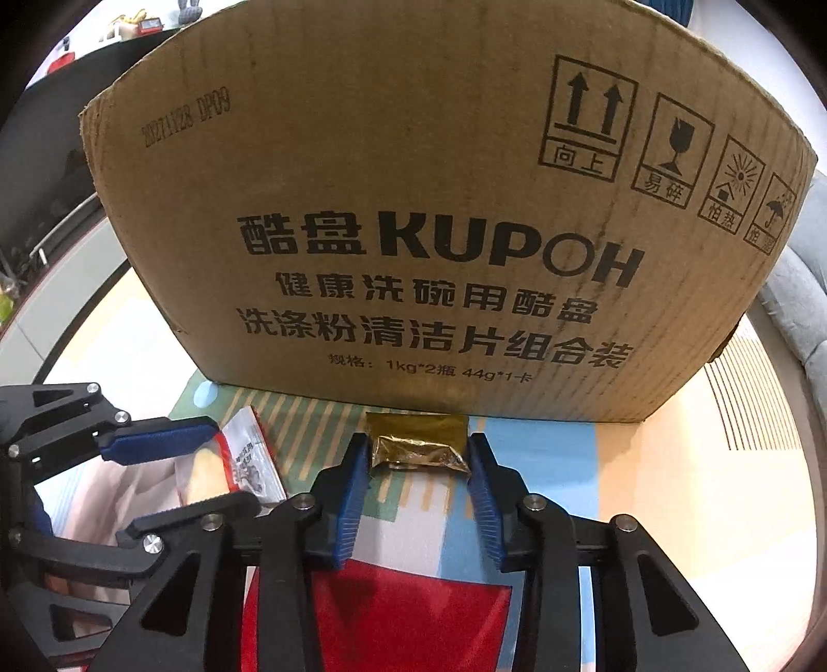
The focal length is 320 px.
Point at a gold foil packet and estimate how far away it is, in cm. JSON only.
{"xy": [406, 442], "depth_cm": 12.1}
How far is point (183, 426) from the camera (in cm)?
10.8
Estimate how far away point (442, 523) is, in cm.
10.8
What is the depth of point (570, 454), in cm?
12.5
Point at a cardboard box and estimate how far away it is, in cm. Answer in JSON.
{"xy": [526, 208], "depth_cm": 5.9}
